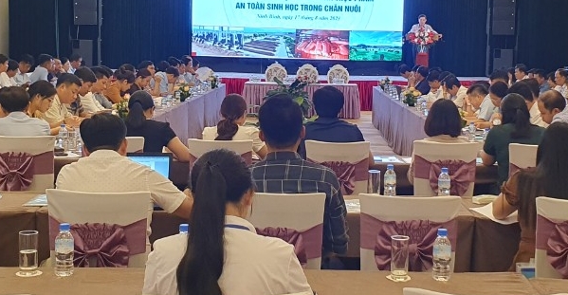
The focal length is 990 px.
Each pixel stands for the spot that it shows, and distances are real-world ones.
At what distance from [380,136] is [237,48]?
487cm

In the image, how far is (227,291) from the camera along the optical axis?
2.44 meters

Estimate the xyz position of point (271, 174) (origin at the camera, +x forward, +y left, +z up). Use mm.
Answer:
(3984, 48, -107)

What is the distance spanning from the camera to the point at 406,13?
19.5m

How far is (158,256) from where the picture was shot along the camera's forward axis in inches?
98.7

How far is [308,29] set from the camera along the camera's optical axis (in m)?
18.0

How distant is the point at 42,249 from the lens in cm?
450

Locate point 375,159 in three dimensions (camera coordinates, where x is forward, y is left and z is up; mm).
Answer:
(6537, -606, -82)

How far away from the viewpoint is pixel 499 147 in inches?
248

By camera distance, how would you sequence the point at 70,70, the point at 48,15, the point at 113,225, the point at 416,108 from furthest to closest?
the point at 48,15
the point at 70,70
the point at 416,108
the point at 113,225

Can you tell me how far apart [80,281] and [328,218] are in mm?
1150

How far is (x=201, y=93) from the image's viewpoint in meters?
13.3

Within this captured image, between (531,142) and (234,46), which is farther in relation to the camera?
(234,46)

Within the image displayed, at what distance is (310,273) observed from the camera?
3130 mm

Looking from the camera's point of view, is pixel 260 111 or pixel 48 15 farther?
pixel 48 15

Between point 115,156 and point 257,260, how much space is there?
72.8 inches

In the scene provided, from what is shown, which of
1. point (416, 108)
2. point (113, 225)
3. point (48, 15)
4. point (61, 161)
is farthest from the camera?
point (48, 15)

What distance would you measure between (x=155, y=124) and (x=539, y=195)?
3.29 meters

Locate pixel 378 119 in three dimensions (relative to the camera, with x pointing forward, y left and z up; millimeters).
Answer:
(14860, -1434, 431)

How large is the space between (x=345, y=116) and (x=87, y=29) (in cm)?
595

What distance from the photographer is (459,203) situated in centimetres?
387

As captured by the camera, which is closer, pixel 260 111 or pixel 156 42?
pixel 260 111

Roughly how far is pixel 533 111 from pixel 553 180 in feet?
18.1
